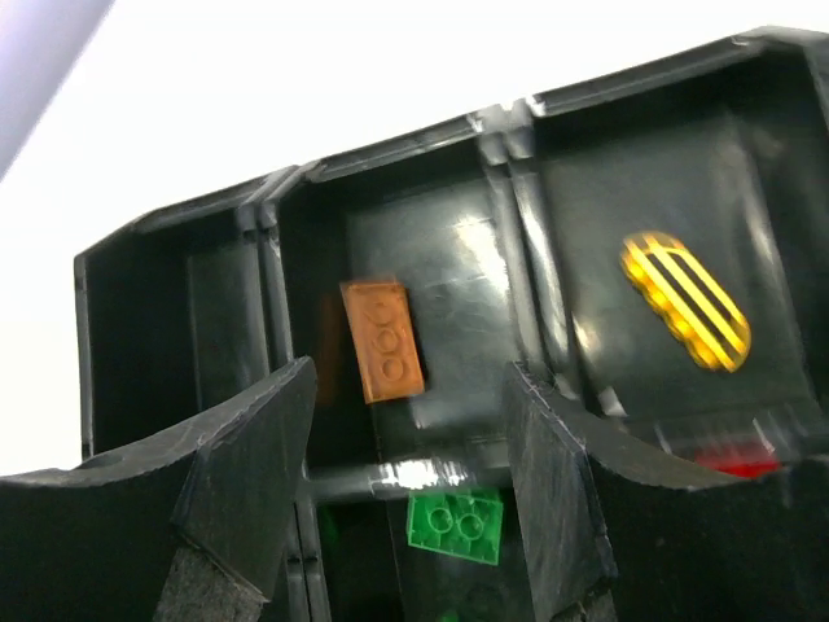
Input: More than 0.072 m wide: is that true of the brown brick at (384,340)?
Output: No.
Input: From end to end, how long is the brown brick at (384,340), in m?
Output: 0.064 m.
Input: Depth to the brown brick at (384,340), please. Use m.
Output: 0.278 m.
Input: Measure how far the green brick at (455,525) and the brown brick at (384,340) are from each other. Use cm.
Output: 10.2 cm.
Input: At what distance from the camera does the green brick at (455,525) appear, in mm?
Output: 258 mm.
